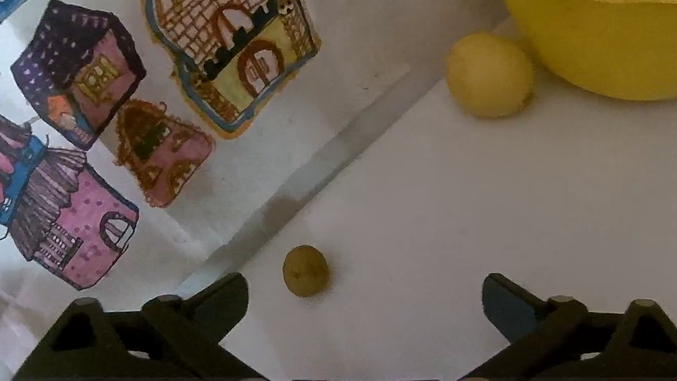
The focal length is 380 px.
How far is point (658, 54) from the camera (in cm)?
15.2
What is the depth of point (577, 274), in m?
0.165
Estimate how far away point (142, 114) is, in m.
0.169
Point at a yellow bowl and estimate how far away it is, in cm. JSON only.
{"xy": [620, 49], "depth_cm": 16.3}
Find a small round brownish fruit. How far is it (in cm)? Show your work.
Location: (305, 270)
Edges: (294, 248), (316, 294)
Apparent size = √((316 - 294)² + (294 - 248)²) = 51 px
Real size ≈ 2.9 cm
Depth = focal length · real size / apparent size = 380 · 2.9 / 51 = 21.6 cm
